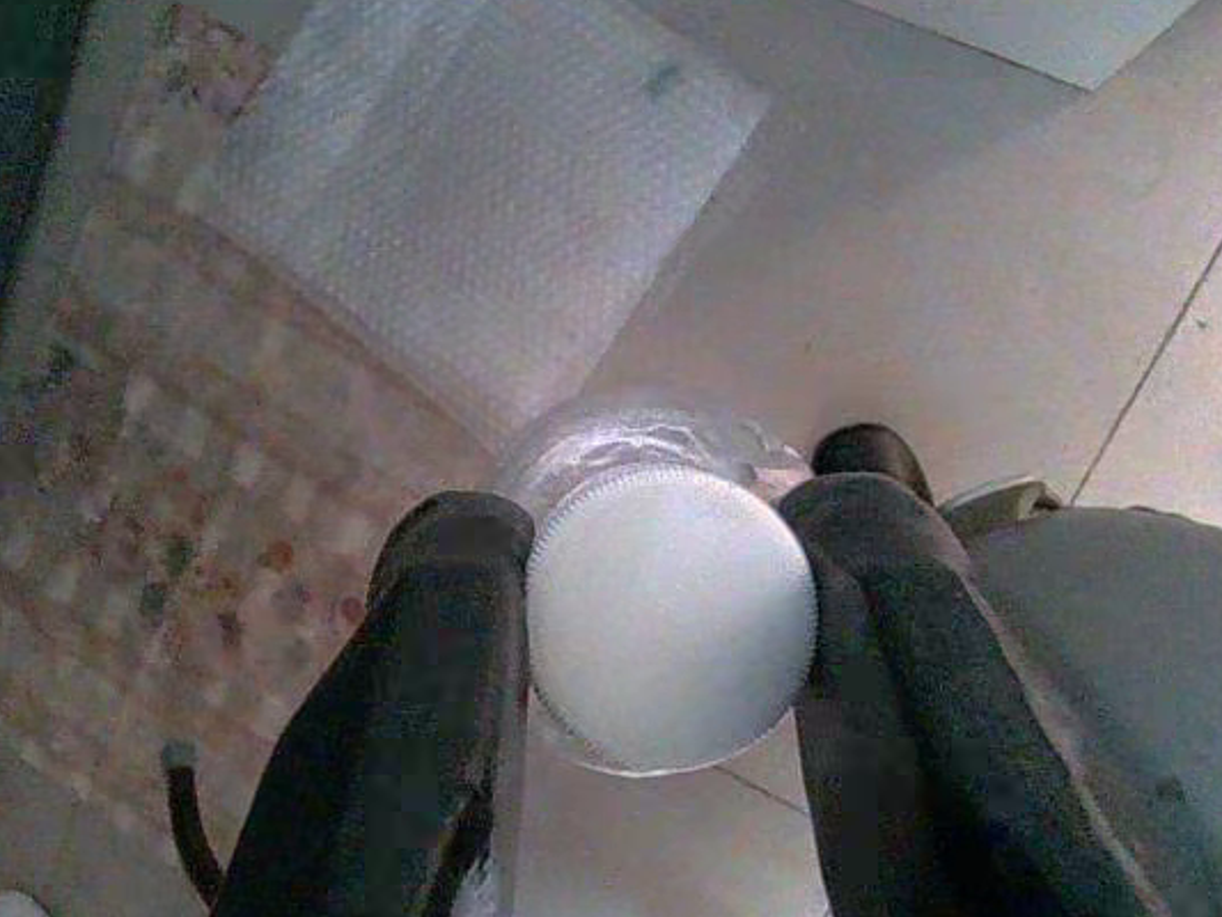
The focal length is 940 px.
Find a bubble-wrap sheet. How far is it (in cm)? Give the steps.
Pixel: (475, 154)
Endpoints: (293, 39), (648, 283)
Span in the image = √((648 - 293)² + (283 - 39)²) = 431 px
Real span ≈ 29.9 cm
Distance from the camera = focal length · real span / span in the image = 940 · 29.9 / 431 = 65.2 cm
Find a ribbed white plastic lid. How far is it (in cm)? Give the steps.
Pixel: (672, 608)
Endpoints: (671, 466), (671, 769)
Span in the image = 769 - 466 = 303 px
Real span ≈ 2.9 cm
Distance from the camera = focal length · real span / span in the image = 940 · 2.9 / 303 = 9.0 cm
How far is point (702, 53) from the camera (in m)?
0.584
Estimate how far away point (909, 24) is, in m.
0.558
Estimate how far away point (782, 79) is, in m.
0.578
